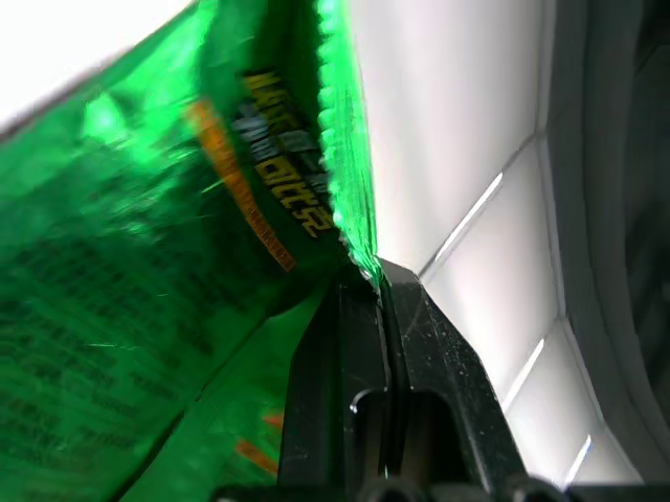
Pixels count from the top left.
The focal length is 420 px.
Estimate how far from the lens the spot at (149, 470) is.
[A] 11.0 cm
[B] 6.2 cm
[A]
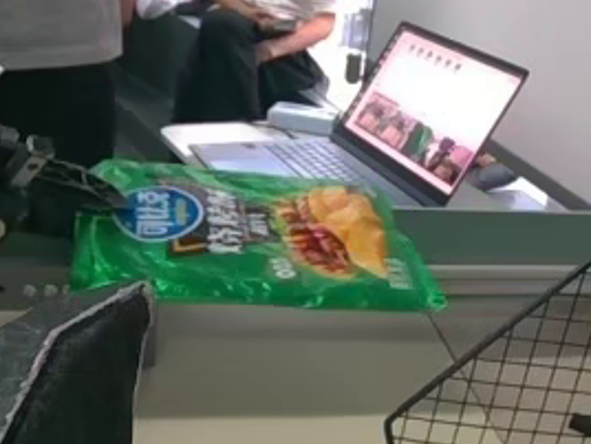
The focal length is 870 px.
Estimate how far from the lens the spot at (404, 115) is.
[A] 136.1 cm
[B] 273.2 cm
[A]
